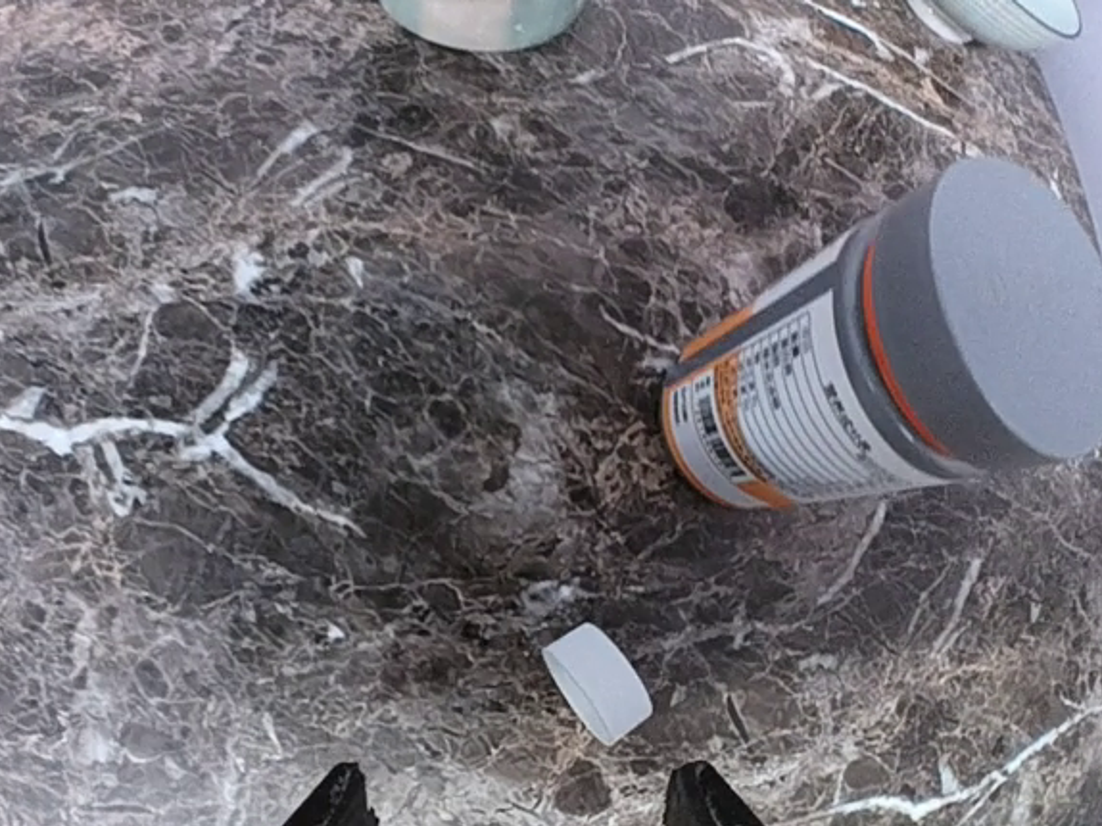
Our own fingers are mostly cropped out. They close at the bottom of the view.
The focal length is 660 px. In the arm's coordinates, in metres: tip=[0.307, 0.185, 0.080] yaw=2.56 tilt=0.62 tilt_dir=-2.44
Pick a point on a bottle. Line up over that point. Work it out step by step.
Bottle: at (945, 346)
Going straight down, the gripper lands at: (469, 704)
Error right in the picture ~ 0.053 m
Error up in the picture ~ 0.065 m
Picture right, in the arm's axes = (cos(yaw), sin(yaw)) = (cos(2.56), sin(2.56)) = (-0.836, 0.549)
Picture up, in the arm's axes = (-sin(yaw), cos(yaw)) = (-0.549, -0.836)
Move = error right * picture right + error up * picture up = 0.053 * (-0.836, 0.549) + 0.065 * (-0.549, -0.836) = (-0.080, -0.025) m
Goal = tip + move = (0.307, 0.185) + (-0.080, -0.025) = (0.227, 0.160) m
Distance to move = sqrt((-0.080)**2 + (-0.025)**2) = 0.084 m
Already lined up (within 0.02 m)? 0.084 >= 0.02, so no
